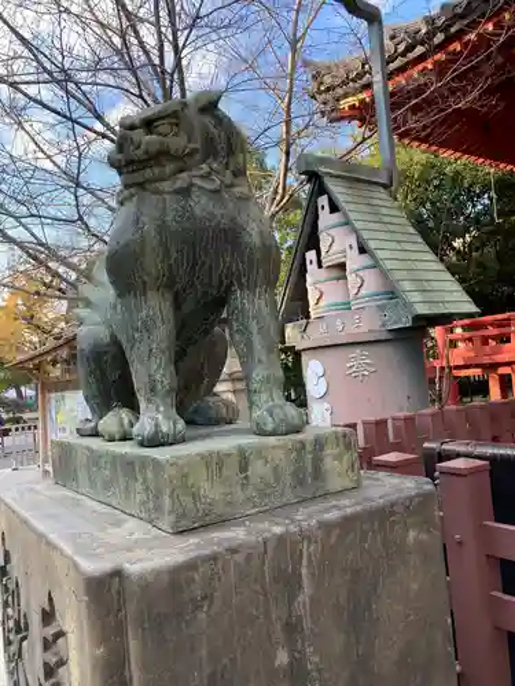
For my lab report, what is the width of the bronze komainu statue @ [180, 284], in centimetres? 61.9 cm
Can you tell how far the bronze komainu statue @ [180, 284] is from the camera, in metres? 2.672 m
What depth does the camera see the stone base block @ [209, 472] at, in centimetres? 237.2 cm
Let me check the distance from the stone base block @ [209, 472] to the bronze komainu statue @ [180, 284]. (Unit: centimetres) 65.0 cm
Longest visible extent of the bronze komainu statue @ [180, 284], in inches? 44.2 in
